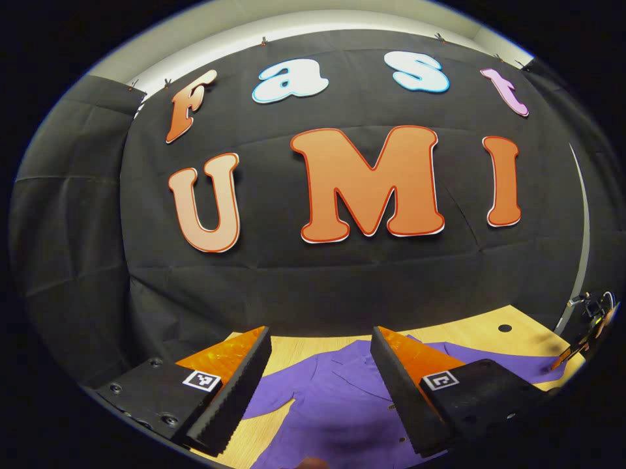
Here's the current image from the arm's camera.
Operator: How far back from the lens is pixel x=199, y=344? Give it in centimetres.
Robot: It's 70.2 centimetres away.
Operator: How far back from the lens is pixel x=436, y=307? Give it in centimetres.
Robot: It's 57.5 centimetres away.
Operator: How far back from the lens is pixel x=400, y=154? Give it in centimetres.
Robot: It's 44.7 centimetres away.
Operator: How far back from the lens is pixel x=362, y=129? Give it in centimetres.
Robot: It's 45.8 centimetres away.
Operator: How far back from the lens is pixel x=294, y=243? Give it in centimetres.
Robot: It's 56.8 centimetres away.
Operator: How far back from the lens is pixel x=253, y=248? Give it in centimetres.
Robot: It's 59.2 centimetres away.
